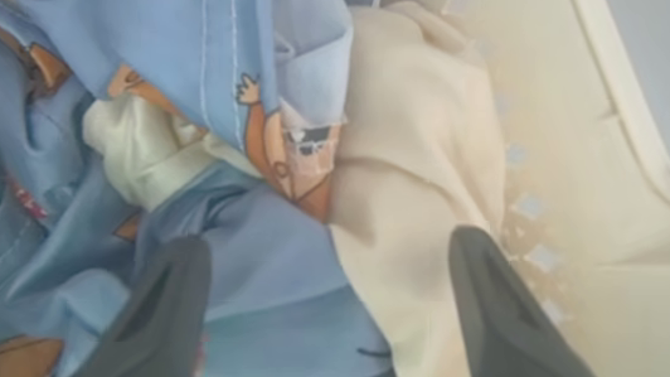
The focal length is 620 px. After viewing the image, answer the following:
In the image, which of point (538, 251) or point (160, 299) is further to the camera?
point (538, 251)

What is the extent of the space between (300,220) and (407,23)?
0.162ft

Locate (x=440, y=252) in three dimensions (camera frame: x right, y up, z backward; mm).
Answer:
(19, -12, -109)

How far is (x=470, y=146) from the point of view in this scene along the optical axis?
0.390 feet

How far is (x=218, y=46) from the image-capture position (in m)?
0.118

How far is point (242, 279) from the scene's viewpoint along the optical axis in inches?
4.17

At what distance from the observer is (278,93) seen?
11.6cm

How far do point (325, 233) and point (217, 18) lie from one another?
47 millimetres

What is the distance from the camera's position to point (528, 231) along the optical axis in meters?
0.131

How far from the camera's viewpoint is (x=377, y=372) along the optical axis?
4.30 inches

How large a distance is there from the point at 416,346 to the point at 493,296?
0.082 feet

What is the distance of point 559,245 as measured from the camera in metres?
0.127

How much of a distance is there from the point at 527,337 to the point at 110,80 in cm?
10.0

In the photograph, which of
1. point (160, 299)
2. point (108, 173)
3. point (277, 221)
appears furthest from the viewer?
point (108, 173)

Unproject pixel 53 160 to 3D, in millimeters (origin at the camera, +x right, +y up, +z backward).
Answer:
(-63, 6, -140)

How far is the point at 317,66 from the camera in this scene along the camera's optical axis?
0.117 meters

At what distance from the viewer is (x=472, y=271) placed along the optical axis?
0.093 metres

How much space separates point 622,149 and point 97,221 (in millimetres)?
112

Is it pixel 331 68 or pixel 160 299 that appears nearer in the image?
pixel 160 299

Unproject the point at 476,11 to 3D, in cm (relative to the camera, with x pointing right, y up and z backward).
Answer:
(3.0, 3.8, -13.1)

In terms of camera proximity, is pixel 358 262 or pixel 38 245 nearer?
pixel 358 262

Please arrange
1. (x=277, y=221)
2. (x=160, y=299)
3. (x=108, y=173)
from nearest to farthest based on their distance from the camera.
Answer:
(x=160, y=299), (x=277, y=221), (x=108, y=173)

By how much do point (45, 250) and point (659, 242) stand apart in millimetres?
128
